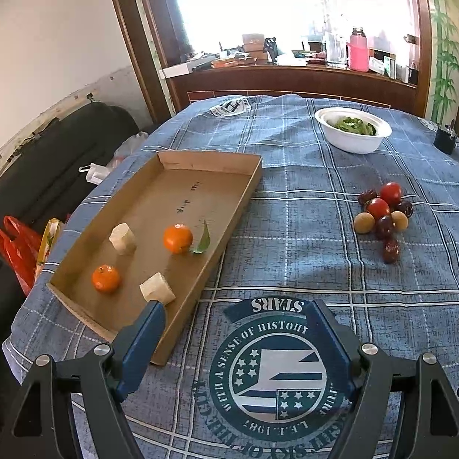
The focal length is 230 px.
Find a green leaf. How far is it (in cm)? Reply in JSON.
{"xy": [204, 242], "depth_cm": 26.6}
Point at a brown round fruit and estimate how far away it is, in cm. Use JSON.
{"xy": [364, 222], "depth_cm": 23.7}
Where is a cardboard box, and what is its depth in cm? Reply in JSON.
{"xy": [188, 187], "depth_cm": 35.2}
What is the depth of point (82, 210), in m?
0.355
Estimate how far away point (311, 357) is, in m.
0.174
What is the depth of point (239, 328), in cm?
20.3
